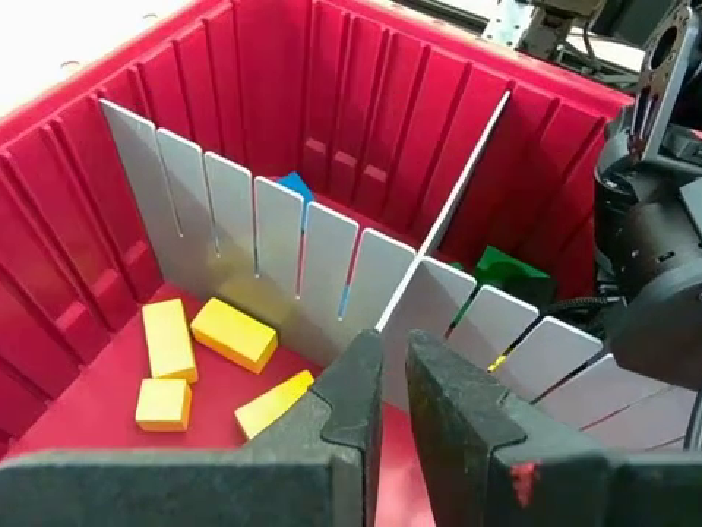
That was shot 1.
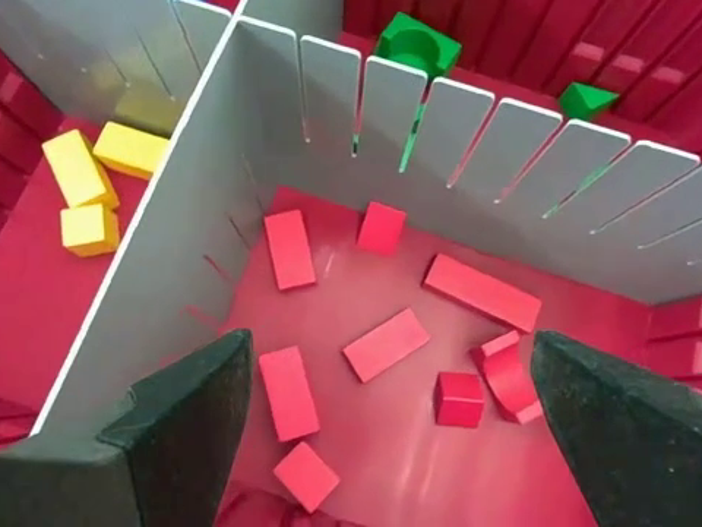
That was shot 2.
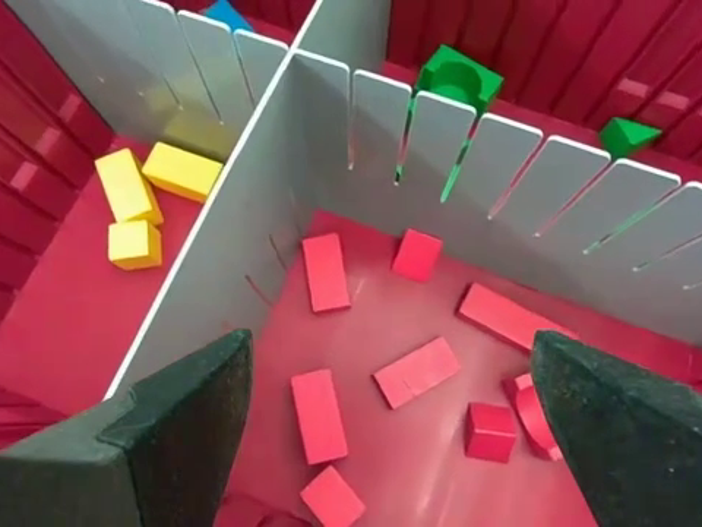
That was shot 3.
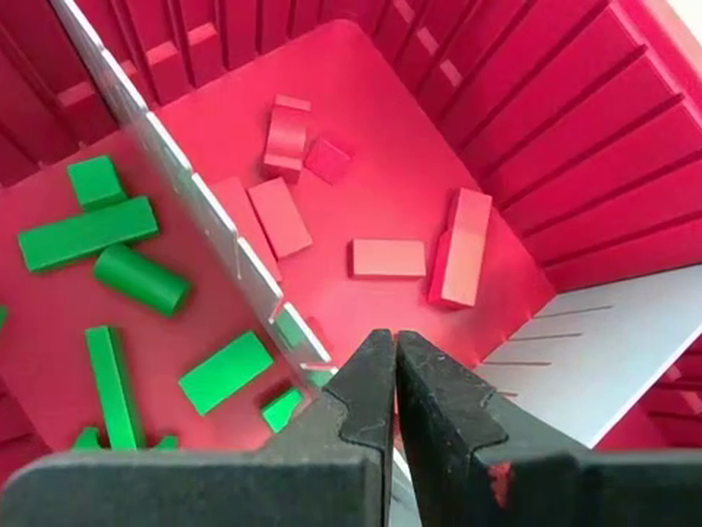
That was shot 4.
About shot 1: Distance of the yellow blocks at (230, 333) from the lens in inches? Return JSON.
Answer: {"result_in": 13.8}
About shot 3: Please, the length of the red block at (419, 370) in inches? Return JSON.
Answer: {"result_in": 2.4}
